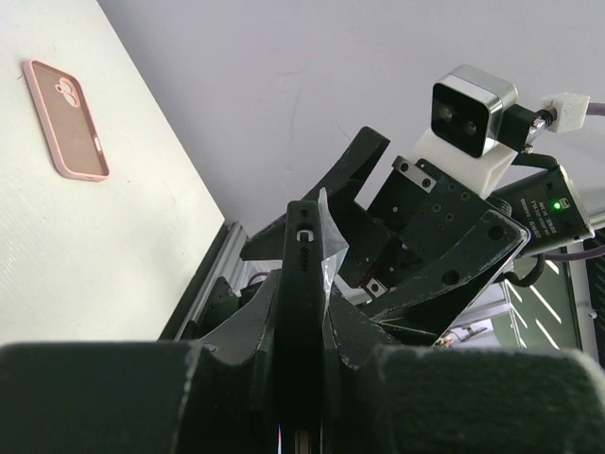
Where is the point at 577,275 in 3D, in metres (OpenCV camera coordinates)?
(2.731, 0.432, 3.680)

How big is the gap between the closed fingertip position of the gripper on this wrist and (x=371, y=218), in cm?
12.7

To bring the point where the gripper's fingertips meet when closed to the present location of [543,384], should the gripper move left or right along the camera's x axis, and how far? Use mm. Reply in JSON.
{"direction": "right", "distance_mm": 22}

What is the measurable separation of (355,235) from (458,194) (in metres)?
0.076

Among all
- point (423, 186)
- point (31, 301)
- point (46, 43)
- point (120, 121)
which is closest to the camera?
point (423, 186)

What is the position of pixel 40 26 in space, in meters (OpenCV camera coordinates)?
(-0.347, -0.271, 0.481)

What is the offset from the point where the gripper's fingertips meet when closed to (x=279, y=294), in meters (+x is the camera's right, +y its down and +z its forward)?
(-0.005, 0.000, -0.048)

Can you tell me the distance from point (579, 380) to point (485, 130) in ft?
0.681

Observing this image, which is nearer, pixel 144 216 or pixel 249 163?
pixel 144 216

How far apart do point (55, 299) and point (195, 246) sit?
0.298 meters

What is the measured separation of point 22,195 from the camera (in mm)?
376

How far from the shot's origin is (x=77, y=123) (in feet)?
1.573

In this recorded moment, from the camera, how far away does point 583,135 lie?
729 mm

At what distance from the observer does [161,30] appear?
690mm

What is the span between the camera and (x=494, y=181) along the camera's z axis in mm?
228

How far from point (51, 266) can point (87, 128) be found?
8.27 inches

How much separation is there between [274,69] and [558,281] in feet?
13.657

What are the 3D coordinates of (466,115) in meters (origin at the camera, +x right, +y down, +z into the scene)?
(0.094, -0.068, 0.214)

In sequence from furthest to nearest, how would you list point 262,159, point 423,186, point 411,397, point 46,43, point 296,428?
point 262,159 > point 46,43 > point 423,186 > point 296,428 > point 411,397

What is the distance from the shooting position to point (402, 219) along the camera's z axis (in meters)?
0.260

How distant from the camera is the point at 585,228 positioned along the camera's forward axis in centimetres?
24.1

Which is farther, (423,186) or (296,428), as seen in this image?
(423,186)

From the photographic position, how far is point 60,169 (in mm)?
427

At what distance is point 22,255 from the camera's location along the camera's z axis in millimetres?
355

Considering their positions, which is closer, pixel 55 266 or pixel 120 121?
pixel 55 266

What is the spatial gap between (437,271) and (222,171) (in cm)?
68.3

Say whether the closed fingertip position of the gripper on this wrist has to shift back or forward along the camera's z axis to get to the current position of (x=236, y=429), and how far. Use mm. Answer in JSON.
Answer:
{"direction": "back", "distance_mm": 92}
